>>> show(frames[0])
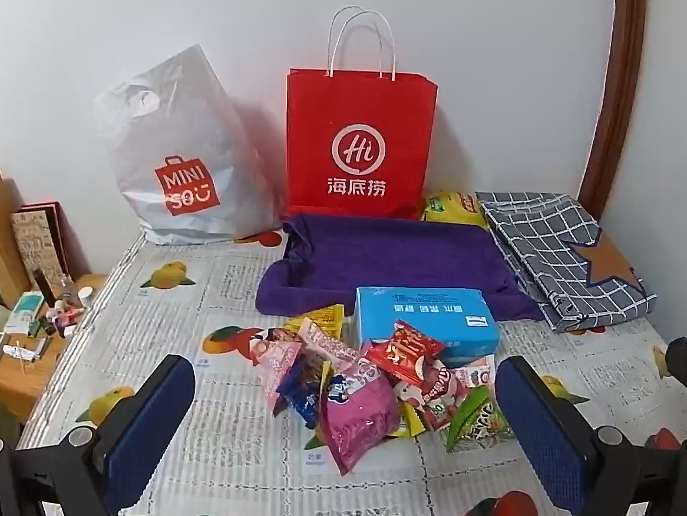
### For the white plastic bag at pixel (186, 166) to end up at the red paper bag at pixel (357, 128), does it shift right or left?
Right.

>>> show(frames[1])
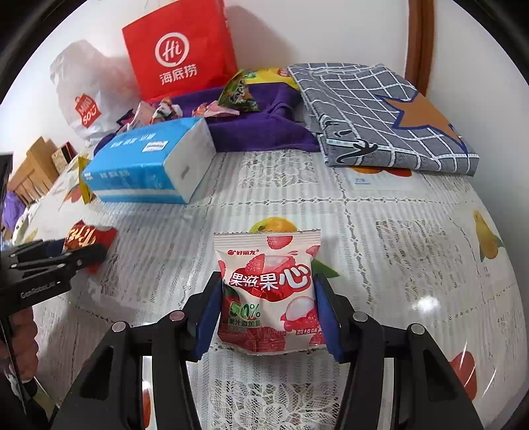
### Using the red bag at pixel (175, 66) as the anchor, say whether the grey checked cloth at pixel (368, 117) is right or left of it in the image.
Right.

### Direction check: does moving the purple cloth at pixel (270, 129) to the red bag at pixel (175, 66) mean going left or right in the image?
Left.

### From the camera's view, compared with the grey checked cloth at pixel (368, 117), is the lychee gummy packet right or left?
Left.

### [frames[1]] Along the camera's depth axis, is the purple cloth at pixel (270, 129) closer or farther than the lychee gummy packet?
Farther.

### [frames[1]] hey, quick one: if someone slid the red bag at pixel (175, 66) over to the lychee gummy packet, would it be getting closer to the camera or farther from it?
Closer.

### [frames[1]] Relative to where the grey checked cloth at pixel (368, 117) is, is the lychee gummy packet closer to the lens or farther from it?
Closer.

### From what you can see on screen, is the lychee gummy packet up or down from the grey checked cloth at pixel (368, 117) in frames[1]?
Down.

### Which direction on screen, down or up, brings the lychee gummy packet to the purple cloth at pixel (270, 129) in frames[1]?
Up.

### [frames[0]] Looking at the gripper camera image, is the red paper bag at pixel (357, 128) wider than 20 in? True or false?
False.

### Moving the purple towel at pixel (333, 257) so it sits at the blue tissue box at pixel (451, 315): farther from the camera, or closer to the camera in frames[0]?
Closer.

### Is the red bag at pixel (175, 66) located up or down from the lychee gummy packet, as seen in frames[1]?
Up.

